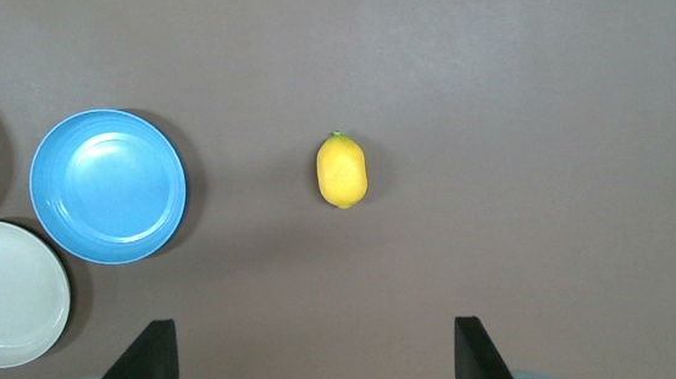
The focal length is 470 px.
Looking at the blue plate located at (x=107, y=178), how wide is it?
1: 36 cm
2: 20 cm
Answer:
2: 20 cm
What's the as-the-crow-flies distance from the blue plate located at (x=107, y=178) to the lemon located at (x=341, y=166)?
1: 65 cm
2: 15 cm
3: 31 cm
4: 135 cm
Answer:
3: 31 cm
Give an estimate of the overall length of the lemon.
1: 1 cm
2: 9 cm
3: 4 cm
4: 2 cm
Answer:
2: 9 cm
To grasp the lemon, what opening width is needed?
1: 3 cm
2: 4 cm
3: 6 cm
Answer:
3: 6 cm
